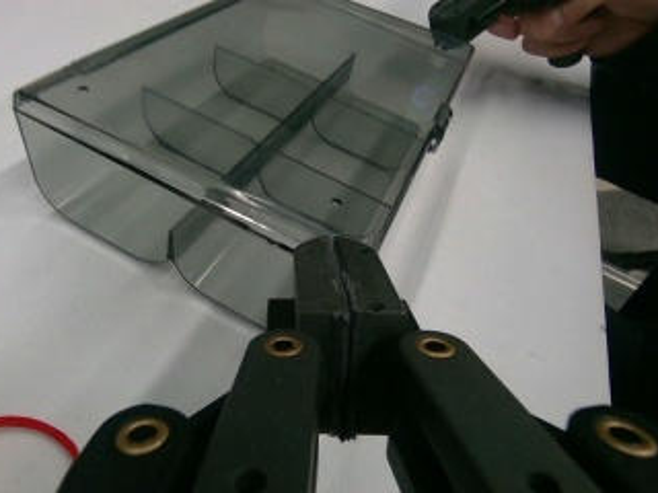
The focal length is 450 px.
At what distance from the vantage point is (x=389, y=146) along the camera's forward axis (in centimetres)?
25.9

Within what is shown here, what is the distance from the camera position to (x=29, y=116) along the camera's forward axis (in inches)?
5.17

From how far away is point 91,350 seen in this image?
13.8cm

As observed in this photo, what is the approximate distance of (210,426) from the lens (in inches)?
2.39

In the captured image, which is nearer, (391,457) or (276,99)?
(391,457)

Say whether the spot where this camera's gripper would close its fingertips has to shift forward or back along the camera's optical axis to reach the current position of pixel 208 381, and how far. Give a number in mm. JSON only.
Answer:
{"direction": "forward", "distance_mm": 29}

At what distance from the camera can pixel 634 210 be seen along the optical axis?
1589 millimetres

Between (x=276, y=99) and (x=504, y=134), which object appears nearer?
(x=276, y=99)

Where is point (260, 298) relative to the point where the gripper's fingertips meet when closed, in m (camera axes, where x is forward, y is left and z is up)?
(0.034, 0.023, -0.010)

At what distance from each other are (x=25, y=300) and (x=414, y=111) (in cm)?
22.4

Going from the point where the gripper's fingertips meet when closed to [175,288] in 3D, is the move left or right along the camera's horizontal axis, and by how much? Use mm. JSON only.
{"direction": "left", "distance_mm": 57}

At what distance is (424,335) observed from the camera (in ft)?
0.249

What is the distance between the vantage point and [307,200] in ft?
0.672

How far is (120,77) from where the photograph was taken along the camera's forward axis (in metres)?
0.170

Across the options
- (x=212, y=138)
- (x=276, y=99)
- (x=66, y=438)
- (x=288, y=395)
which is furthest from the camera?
(x=276, y=99)

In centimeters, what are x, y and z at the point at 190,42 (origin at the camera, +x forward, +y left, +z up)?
(20.7, 6.6, 9.7)

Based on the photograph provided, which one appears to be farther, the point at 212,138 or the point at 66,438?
the point at 212,138

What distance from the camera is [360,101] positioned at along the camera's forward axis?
0.281 metres

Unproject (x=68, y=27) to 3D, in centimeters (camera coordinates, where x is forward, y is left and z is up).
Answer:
(25.7, 15.8, 13.3)

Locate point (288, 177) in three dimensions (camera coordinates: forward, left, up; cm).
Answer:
(21.1, 2.0, 3.3)

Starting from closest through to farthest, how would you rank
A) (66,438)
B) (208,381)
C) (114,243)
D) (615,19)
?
(66,438), (208,381), (114,243), (615,19)

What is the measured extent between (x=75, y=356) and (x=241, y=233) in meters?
0.068

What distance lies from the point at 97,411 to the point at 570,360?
0.598 feet

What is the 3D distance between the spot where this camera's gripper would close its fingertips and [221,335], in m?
0.061

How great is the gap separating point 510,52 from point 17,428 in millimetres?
447

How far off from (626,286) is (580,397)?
1.349m

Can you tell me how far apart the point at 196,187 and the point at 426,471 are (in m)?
0.095
